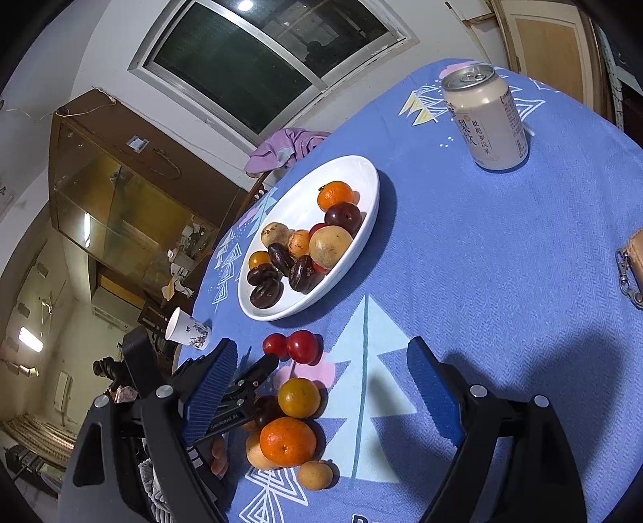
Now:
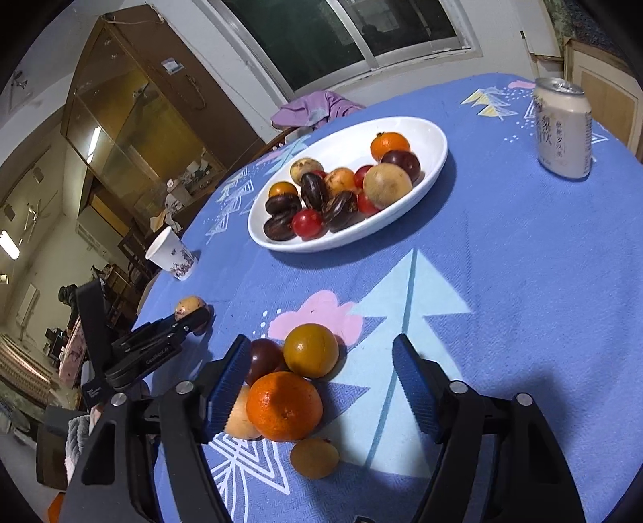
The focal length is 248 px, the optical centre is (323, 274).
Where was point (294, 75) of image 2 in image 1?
[254, 117]
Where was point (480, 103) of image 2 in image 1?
[415, 110]
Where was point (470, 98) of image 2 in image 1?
[405, 106]
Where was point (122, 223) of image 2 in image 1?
[136, 296]
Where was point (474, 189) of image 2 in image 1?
[413, 217]
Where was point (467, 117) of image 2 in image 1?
[404, 130]
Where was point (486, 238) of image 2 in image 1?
[424, 269]
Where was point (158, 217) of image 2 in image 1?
[168, 286]
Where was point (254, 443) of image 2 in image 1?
[278, 471]
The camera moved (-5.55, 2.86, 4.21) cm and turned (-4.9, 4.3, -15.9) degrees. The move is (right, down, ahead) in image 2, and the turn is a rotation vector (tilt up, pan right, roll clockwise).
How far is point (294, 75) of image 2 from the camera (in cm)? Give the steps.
Same point in image 1: (254, 117)
Lens distortion: too large to triangulate
Estimated depth ≈ 113.0 cm
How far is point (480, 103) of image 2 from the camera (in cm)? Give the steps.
Same point in image 1: (415, 110)
Lens distortion: too large to triangulate
Estimated depth ≈ 26.0 cm
